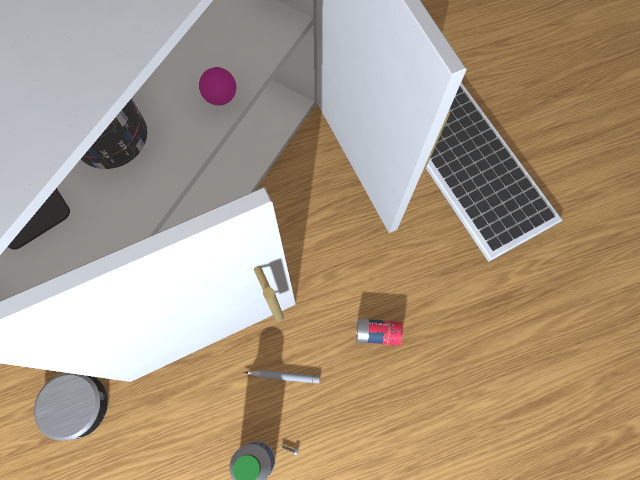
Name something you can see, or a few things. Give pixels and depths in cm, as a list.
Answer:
- can [70, 406]: 67.1 cm
- keyboard [487, 181]: 79.3 cm

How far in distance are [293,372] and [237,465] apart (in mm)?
160

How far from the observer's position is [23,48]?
1.368 ft

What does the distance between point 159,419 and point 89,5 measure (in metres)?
0.51

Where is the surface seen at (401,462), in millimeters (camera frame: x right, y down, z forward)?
(107, 293, 683)

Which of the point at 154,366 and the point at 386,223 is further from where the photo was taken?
the point at 386,223

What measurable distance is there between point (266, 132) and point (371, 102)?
25.8 centimetres

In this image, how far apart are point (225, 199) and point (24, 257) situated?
297mm

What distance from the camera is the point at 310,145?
827mm

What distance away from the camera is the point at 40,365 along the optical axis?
1.549 feet

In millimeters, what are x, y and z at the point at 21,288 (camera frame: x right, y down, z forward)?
(-316, 51, 549)

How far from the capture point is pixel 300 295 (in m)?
0.75

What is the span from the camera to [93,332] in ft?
1.50

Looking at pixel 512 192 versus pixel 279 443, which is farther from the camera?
pixel 512 192

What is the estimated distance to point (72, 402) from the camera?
2.206ft

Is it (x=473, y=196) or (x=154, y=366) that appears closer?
(x=154, y=366)

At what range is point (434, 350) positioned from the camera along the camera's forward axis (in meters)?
0.73

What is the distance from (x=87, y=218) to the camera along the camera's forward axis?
57.4 centimetres
